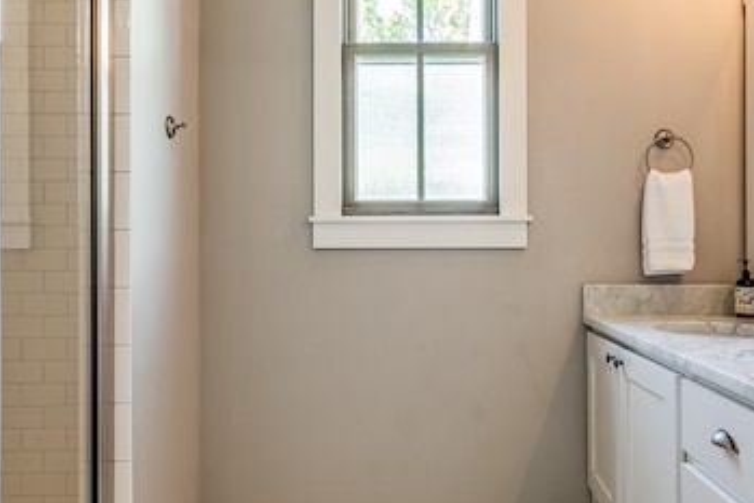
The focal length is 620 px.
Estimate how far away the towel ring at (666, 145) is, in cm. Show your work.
Endpoints: (644, 152), (693, 152)
Actual size ≈ 16.9 cm
Size in pixels = 693 - 644 = 49 px
Depth = focal length · actual size / size in pixels = 620 · 16.9 / 49 = 213.8 cm
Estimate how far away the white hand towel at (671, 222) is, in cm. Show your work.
Endpoints: (667, 171), (669, 275)
Actual size ≈ 34.7 cm
Size in pixels = √((669 - 667)² + (275 - 171)²) = 104 px
Depth = focal length · actual size / size in pixels = 620 · 34.7 / 104 = 206.9 cm
